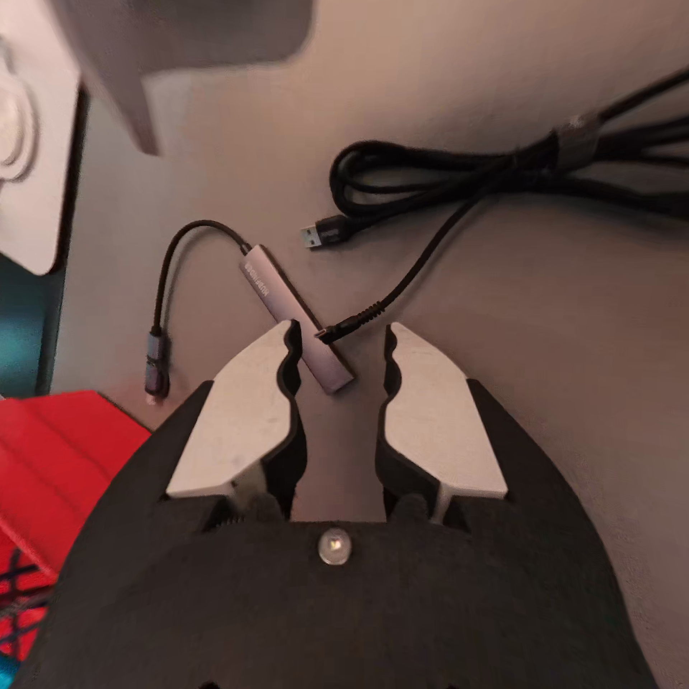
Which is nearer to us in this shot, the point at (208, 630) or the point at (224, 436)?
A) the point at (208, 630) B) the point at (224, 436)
A
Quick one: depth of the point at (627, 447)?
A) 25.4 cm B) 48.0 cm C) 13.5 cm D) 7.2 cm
C
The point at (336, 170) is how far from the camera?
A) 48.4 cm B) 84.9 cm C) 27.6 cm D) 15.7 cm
D
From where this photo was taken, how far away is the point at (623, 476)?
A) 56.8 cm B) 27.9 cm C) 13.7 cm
C
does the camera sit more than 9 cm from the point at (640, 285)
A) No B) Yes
B
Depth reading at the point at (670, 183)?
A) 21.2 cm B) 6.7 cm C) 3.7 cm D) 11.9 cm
D
